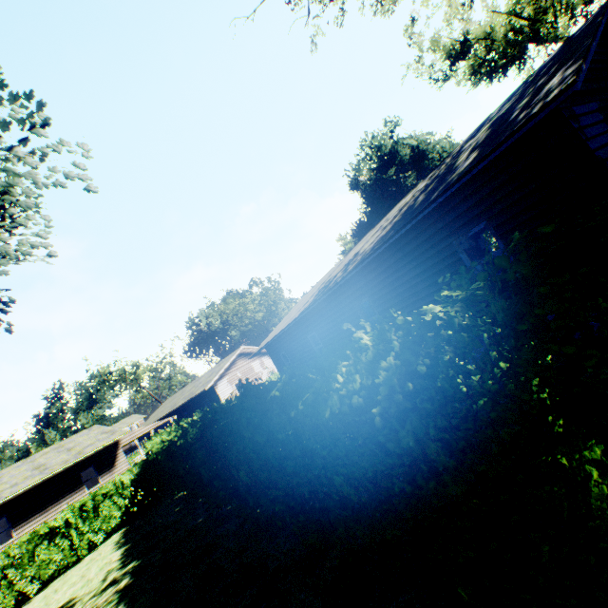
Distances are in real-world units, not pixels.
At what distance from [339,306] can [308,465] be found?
9013mm

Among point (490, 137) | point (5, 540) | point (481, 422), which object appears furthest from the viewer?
point (5, 540)

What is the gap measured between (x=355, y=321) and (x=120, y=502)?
1492 centimetres

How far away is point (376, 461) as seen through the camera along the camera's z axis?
318 centimetres

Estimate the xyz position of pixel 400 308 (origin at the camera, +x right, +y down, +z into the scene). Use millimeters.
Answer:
(3283, 146, 10352)

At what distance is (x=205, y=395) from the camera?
31.8 meters

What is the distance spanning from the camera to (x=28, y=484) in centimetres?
1977

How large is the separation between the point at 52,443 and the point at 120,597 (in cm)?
9333

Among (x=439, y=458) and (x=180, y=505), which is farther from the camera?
(x=180, y=505)

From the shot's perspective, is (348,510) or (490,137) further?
(490,137)

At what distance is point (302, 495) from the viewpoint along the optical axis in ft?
16.4

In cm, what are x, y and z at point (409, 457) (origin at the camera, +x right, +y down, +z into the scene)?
(104, 151, 299)

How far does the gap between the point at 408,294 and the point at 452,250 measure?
7.15 feet

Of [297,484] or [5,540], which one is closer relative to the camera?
[297,484]

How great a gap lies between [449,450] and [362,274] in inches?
354

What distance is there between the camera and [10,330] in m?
12.0

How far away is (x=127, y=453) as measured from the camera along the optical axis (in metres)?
70.0

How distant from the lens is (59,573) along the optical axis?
44.9 feet

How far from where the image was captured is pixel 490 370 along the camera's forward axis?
109 inches

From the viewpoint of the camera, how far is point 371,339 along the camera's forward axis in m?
2.95

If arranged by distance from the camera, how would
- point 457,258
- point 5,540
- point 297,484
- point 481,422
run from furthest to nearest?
point 5,540
point 457,258
point 297,484
point 481,422

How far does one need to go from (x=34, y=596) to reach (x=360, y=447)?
1802cm

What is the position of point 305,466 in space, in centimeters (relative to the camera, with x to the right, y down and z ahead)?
(2, 244, 455)
